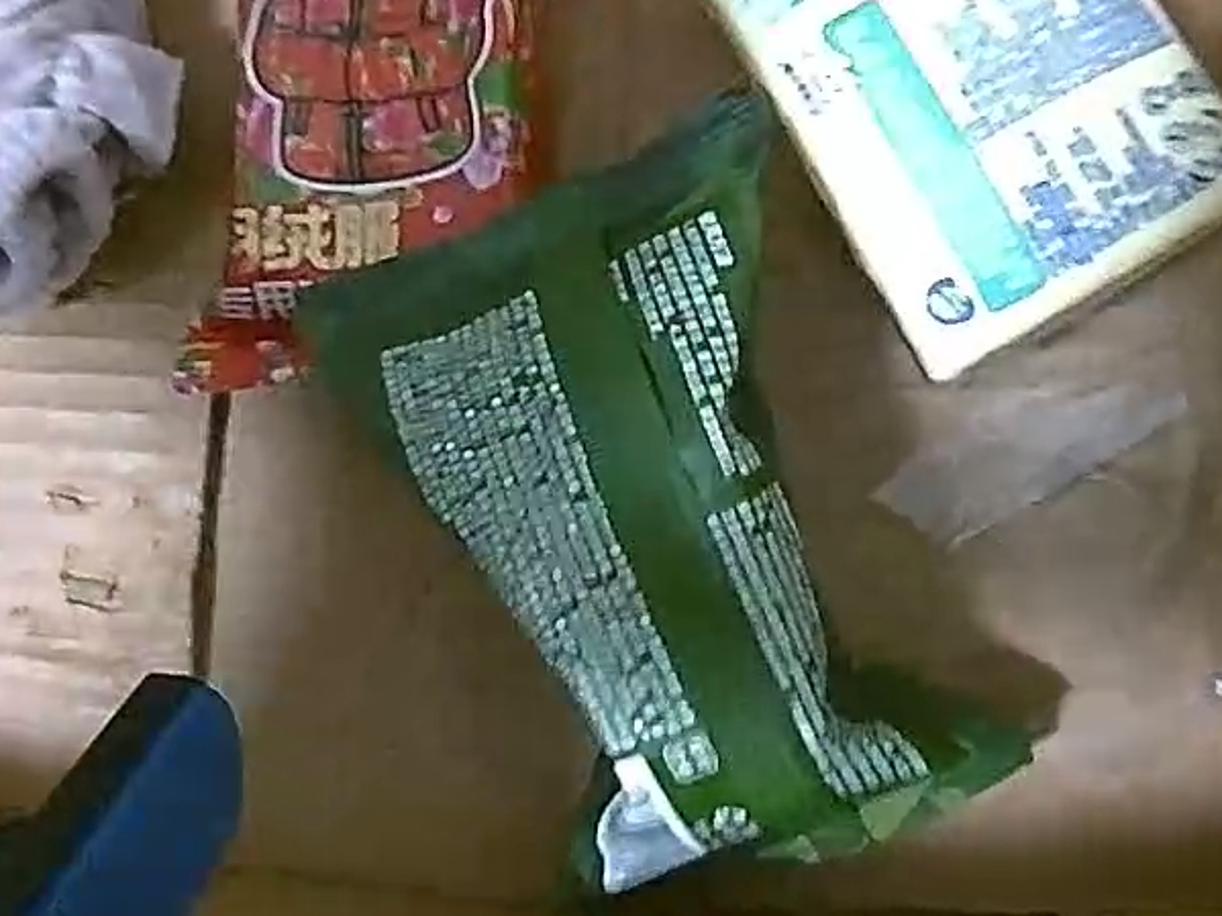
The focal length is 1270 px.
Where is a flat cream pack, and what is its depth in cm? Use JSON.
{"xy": [972, 41], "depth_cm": 18.5}
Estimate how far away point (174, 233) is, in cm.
23.6
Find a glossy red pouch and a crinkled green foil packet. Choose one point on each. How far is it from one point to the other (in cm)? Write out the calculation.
Glossy red pouch: pixel (378, 62), depth ≈ 21.8 cm
Crinkled green foil packet: pixel (643, 494), depth ≈ 17.1 cm
Difference across the image ≈ 8.9 cm
Depth difference = 21.8 − 17.1 = 4.7 cm
Straight-line distance = √(difference across the image² + depth difference²) = √(8.9² + 4.7²) = 10.1 cm
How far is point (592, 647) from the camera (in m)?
0.168
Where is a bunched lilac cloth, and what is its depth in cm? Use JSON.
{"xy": [21, 72], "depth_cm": 20.0}
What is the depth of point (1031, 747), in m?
0.198
